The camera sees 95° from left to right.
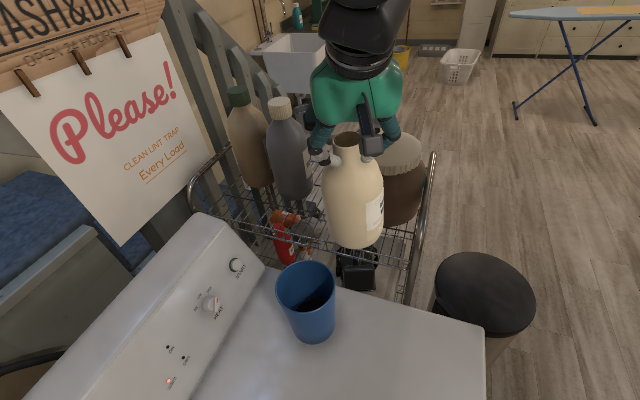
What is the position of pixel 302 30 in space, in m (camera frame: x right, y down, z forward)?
(-0.167, -1.618, 2.803)

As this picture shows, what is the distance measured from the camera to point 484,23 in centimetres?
396.2

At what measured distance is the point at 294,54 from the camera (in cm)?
231.5

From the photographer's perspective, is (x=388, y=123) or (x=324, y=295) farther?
(x=324, y=295)

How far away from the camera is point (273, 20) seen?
271.5 cm

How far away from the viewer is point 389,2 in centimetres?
19.8

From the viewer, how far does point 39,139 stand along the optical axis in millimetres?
466

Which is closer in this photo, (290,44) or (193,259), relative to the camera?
(193,259)

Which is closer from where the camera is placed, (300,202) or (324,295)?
(324,295)

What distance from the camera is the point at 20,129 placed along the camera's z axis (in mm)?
442

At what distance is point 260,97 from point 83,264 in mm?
806

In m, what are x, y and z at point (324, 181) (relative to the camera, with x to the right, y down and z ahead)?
(0.007, -0.027, 0.429)

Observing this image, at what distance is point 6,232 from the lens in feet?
2.061

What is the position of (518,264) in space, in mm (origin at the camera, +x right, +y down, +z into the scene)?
(1163, 378, 1720)

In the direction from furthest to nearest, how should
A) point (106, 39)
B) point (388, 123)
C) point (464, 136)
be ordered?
point (464, 136), point (106, 39), point (388, 123)

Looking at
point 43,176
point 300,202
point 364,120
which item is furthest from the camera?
point 300,202

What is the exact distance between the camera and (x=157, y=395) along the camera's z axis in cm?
50.6

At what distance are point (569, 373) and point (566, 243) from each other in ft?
2.662

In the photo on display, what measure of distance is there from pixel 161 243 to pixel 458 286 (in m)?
0.928

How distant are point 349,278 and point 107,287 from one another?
0.615 meters

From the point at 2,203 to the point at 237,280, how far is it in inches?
23.76

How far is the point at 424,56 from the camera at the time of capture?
174.28 inches

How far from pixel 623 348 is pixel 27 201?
7.551 ft
